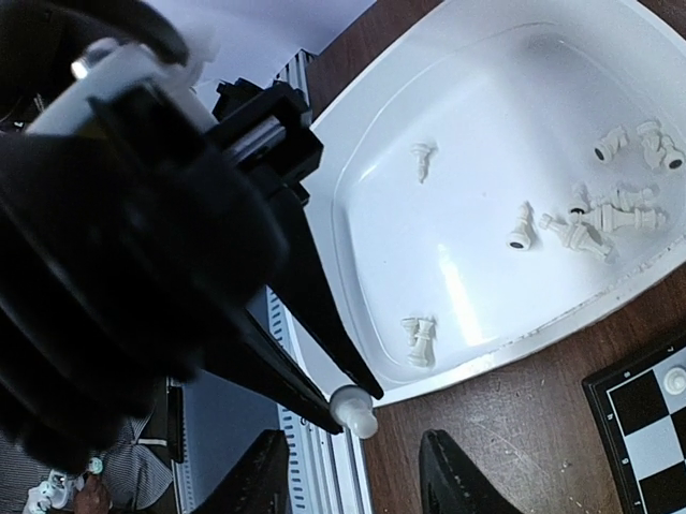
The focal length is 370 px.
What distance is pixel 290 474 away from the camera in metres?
0.377

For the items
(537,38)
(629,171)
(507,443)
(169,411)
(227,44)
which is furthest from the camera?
(169,411)

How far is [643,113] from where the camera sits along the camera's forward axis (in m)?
0.190

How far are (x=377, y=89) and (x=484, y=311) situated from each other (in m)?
0.228

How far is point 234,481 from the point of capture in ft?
0.216

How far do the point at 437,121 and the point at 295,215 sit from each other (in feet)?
0.943

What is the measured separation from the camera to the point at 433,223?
31.8 cm

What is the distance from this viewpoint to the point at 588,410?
190mm

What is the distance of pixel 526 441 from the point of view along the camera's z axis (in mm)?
215

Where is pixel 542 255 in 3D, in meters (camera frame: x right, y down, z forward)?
(0.145, -0.001, 0.238)

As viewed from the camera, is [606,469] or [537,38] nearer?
[606,469]

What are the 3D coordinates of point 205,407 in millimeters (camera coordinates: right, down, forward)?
(-240, 261, 568)

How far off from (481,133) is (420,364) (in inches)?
8.16

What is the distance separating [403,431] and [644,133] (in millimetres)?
309

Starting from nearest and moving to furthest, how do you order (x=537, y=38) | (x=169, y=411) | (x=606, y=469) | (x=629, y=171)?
(x=606, y=469) → (x=629, y=171) → (x=537, y=38) → (x=169, y=411)

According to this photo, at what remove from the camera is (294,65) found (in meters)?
0.606

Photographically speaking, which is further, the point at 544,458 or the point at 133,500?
the point at 133,500

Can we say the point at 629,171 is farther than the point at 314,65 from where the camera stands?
No

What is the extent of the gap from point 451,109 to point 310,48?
41.0 centimetres

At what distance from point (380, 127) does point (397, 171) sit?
0.051 meters

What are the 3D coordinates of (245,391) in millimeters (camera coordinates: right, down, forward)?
(-139, 191, 483)

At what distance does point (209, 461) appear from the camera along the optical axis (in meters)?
0.525

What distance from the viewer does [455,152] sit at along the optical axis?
314 mm
